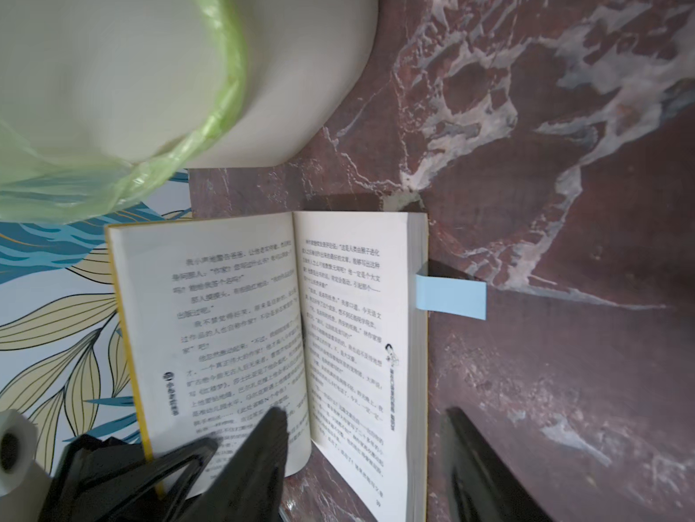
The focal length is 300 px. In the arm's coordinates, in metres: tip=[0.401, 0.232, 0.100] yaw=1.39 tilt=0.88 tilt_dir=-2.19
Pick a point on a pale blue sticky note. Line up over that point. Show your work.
Pale blue sticky note: pixel (450, 296)
Where the gripper would land: (491, 340)
Offset right in the picture ≈ -0.022 m
Offset up in the picture ≈ 0.018 m
Picture right, in the arm's axes = (cos(yaw), sin(yaw)) = (cos(1.39), sin(1.39)) = (0.180, 0.984)
Picture up, in the arm's axes = (-sin(yaw), cos(yaw)) = (-0.984, 0.180)
Move = offset right · picture right + offset up · picture up = -0.022 · (0.180, 0.984) + 0.018 · (-0.984, 0.180) = (-0.022, -0.018) m
New position = tip + move = (0.401, 0.232) + (-0.022, -0.018) = (0.379, 0.214) m
Length of the move = √((-0.022)² + (-0.018)²) = 0.028 m
Lined up to begin with (within 0.02 m)? 0.028 ≥ 0.02, so no
